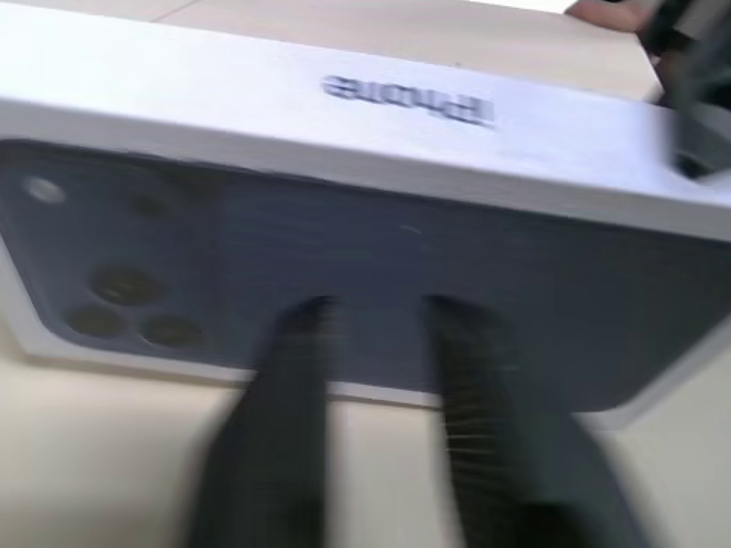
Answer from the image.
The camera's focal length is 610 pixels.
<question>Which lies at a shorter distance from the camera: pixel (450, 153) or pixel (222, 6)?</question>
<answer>pixel (450, 153)</answer>
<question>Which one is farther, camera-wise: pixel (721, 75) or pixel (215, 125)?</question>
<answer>pixel (721, 75)</answer>
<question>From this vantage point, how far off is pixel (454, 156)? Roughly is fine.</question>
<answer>~10 centimetres</answer>
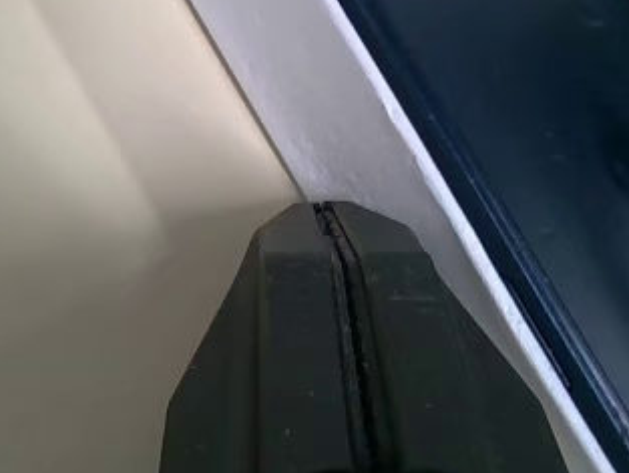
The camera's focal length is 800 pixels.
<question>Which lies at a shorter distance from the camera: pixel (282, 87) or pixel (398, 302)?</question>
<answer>pixel (398, 302)</answer>
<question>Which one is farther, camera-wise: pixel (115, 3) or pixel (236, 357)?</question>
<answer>pixel (115, 3)</answer>
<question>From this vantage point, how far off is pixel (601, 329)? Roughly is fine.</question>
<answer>~10 centimetres</answer>
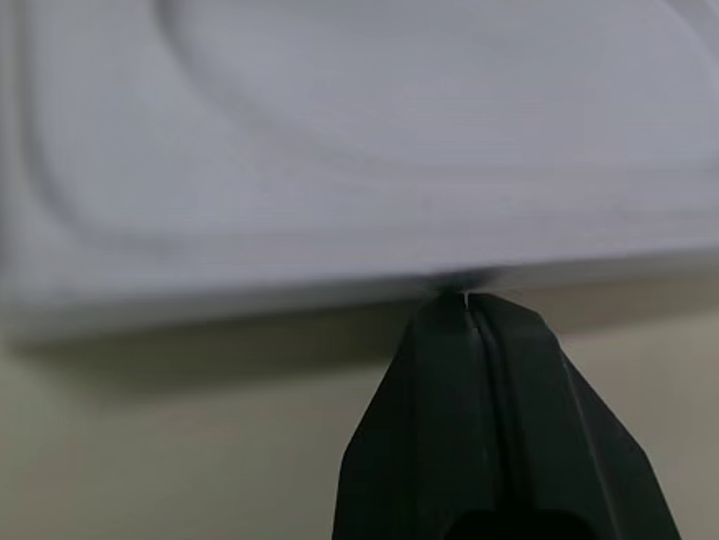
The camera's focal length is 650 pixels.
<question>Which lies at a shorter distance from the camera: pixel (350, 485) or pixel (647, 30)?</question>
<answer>pixel (350, 485)</answer>
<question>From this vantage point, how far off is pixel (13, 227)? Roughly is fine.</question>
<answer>~8 centimetres</answer>
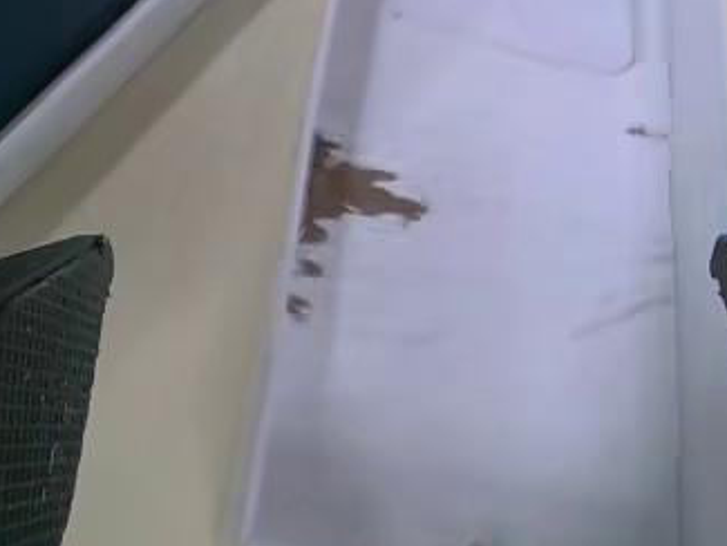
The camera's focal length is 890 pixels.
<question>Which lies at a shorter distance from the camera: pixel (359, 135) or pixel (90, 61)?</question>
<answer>pixel (90, 61)</answer>
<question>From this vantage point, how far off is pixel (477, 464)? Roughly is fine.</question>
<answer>~18 centimetres</answer>
